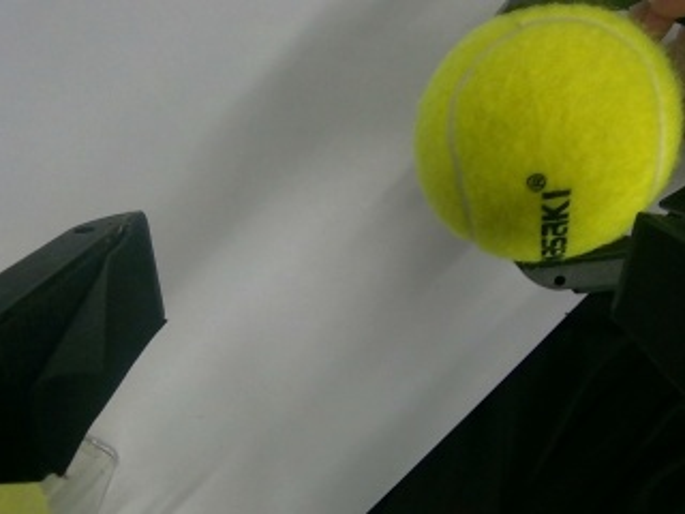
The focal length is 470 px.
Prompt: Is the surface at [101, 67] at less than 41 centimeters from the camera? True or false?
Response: true

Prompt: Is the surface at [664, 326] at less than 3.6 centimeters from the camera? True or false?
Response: false

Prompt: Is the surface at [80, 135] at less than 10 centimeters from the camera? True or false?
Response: false

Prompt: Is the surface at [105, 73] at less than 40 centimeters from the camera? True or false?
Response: true

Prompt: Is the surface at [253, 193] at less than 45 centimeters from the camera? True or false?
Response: true

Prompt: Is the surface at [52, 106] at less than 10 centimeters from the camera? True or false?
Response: false

